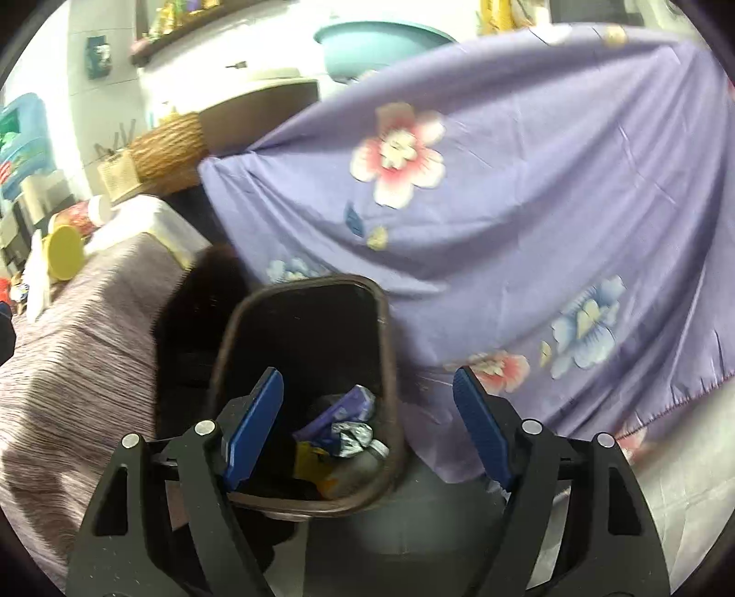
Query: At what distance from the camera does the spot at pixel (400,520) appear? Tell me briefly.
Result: 54.1 cm or so.
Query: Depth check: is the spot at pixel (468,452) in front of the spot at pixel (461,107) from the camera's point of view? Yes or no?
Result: no
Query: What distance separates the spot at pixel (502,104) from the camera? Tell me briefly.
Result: Somewhere near 23.8 cm.
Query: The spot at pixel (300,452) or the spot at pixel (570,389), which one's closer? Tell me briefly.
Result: It looks like the spot at pixel (570,389) is nearer.
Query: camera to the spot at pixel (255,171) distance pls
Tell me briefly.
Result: Looks like 47.8 cm.
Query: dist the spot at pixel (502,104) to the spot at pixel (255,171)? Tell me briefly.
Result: Just about 44.2 cm.
